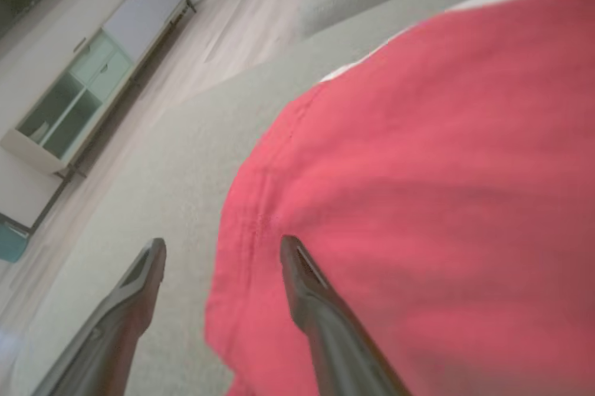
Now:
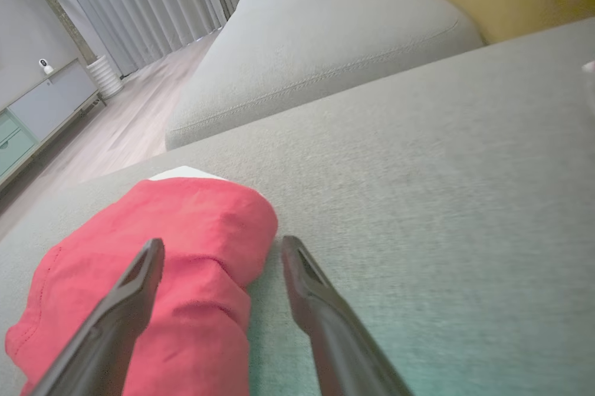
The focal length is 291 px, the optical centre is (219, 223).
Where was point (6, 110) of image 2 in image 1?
[101, 30]
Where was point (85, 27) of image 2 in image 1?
out of view
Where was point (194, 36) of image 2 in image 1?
out of view
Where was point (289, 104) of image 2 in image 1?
out of view
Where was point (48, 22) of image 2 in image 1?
out of view
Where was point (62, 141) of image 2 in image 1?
[155, 59]
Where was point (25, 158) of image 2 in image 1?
[124, 81]
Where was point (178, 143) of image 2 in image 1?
[325, 23]
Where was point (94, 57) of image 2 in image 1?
out of view
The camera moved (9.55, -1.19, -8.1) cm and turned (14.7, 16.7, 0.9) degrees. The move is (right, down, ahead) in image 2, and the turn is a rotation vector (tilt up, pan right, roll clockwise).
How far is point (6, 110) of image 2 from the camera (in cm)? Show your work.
In image 1: (101, 30)
Lens distortion: small
Corrected for the turn = (101, 30) rotated by (-14.7, -16.7, -0.9) degrees = (8, 104)
Parallax in y = 104 − 110 = -6 px, too small to triangulate
Depth ≈ 202.6 cm
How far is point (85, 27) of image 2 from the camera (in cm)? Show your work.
In image 1: out of view, so can't triangulate
Depth ≈ 325.9 cm
